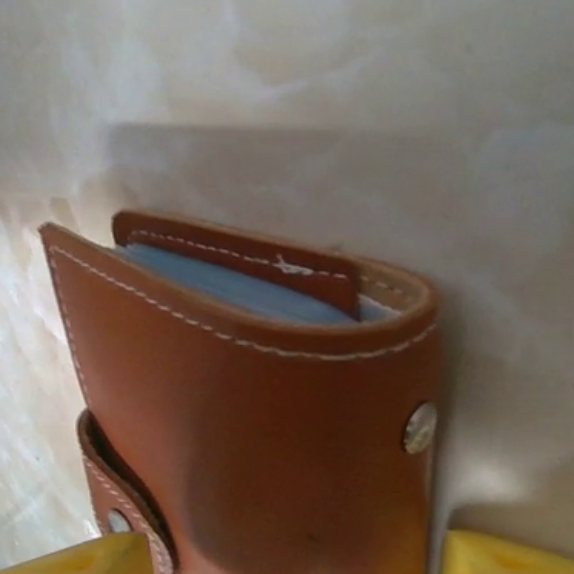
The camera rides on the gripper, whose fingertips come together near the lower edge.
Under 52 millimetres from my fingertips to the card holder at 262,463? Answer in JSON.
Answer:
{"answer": true}
